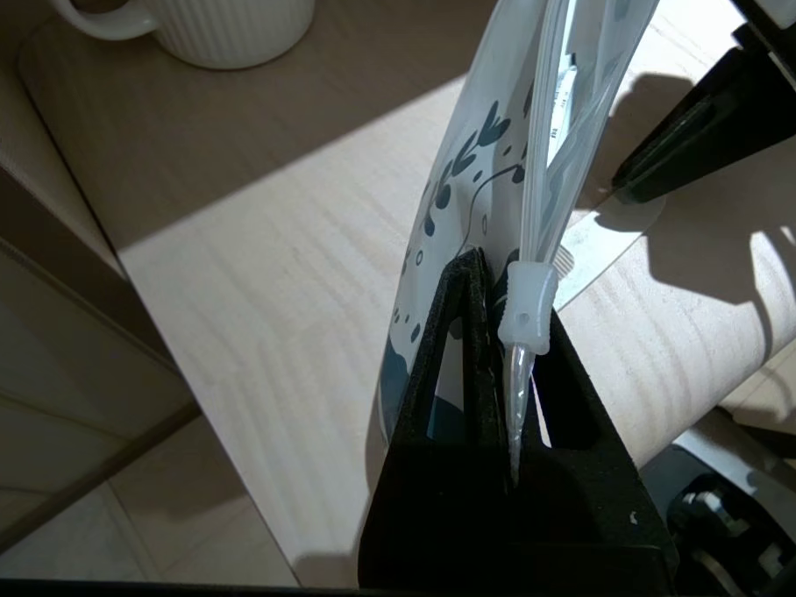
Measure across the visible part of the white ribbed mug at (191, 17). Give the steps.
Real span ≈ 11.4 cm
Endpoints: (63, 17), (311, 17)
Span in pixels = 311 - 63 = 248 px
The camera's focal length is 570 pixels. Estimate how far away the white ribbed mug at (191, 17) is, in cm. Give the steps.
Distance = focal length × real span / span in pixels = 570 × 11.4 / 248 = 26.2 cm
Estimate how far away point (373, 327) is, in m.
0.250
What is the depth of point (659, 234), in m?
0.280
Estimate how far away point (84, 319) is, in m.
0.592
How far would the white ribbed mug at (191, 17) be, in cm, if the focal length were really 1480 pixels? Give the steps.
Distance = focal length × real span / span in pixels = 1480 × 11.4 / 248 = 68.0 cm
